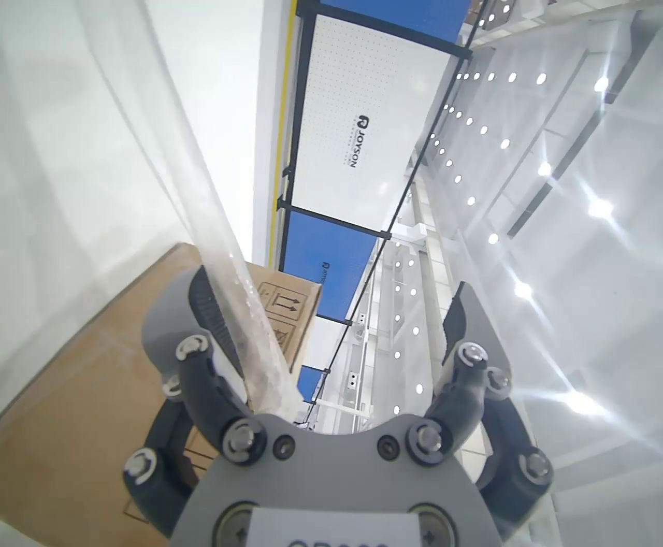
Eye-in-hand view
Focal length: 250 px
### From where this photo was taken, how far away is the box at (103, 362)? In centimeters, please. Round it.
17 cm or so.

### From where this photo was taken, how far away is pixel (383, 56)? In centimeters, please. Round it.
165 cm or so.

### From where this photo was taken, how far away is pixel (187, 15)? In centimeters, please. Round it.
18 cm or so.

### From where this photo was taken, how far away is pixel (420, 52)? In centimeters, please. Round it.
160 cm or so.

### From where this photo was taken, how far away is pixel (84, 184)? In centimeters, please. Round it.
15 cm or so.

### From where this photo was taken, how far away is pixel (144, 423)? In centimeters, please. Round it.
15 cm or so.

